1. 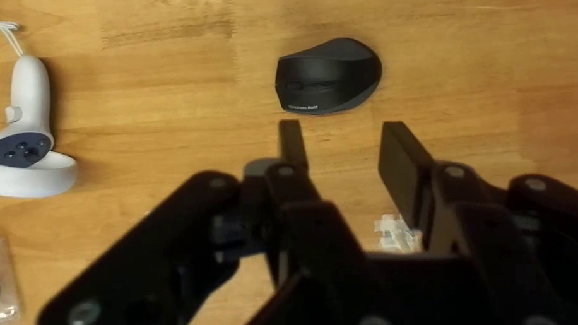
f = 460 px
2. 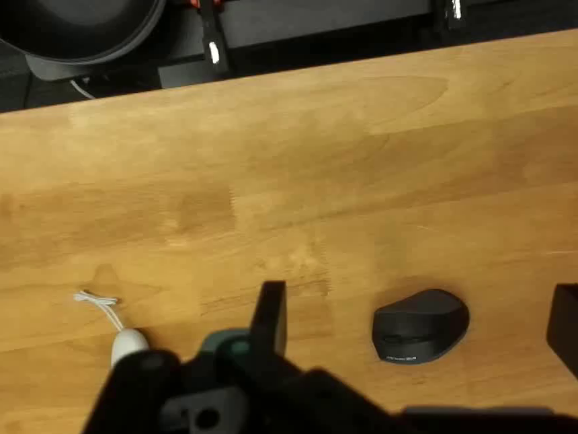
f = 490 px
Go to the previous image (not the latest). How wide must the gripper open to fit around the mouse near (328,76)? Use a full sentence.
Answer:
The breadth of the mouse near (328,76) is about 0.067 meters.
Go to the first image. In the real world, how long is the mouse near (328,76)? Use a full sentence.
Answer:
The estimate for the length of the mouse near (328,76) is 0.104 meters.
